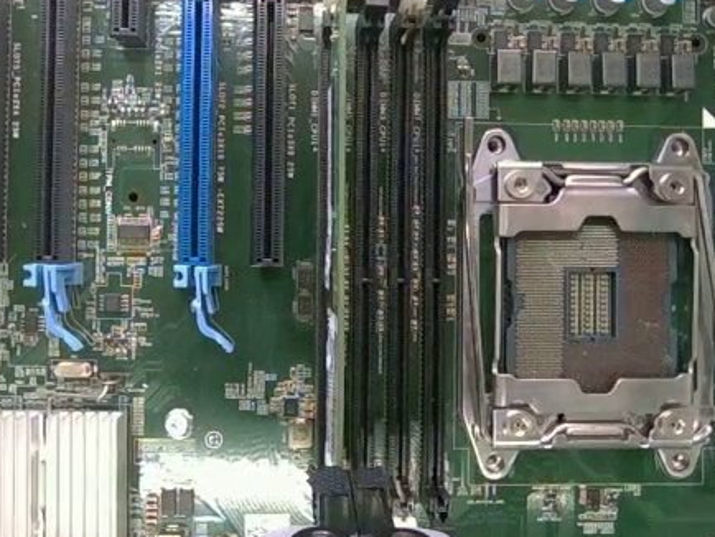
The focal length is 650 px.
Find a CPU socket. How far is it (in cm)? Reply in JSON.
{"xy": [593, 333], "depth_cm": 19.3}
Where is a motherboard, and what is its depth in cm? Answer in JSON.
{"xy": [231, 172], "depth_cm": 19.4}
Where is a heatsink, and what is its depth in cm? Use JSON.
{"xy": [42, 476], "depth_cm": 18.0}
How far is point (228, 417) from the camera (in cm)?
19.2
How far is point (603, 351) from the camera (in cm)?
19.3
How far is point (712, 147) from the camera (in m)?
0.20
